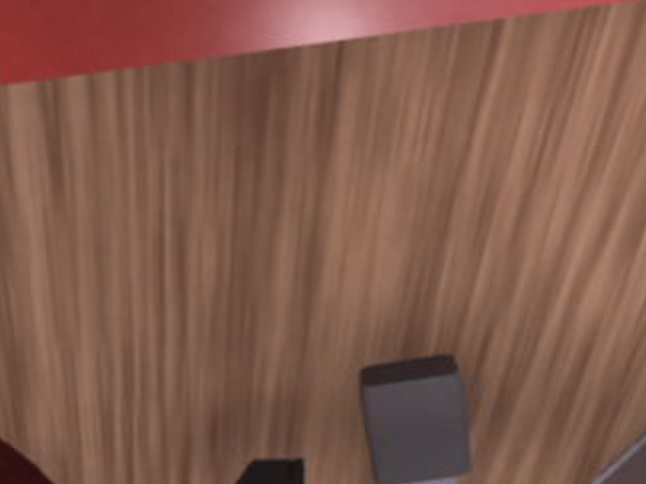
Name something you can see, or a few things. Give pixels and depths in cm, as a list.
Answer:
- plug (415, 429): 12.0 cm

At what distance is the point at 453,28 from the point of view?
99 millimetres

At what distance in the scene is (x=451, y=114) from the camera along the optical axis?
0.341ft

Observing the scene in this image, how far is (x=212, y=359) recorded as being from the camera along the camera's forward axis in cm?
12.2

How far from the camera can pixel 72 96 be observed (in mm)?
102

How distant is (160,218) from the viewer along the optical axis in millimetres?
110

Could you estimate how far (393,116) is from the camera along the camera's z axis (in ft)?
0.341

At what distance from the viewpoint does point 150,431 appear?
5.08 inches

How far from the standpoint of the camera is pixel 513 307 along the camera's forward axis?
11.9cm
